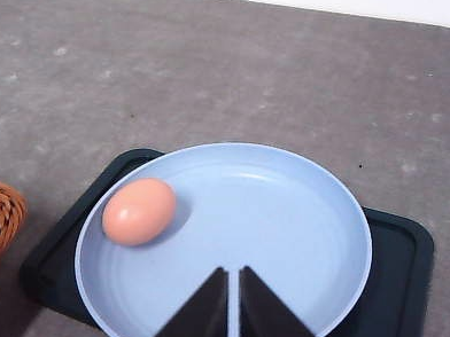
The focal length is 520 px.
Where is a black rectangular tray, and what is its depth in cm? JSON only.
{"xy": [378, 336], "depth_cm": 32.8}
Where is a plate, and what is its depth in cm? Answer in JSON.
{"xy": [258, 205], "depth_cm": 40.5}
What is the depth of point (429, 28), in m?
0.645
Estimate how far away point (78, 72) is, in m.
0.581
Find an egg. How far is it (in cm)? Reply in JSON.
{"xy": [141, 208], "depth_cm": 35.9}
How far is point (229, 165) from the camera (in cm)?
42.8
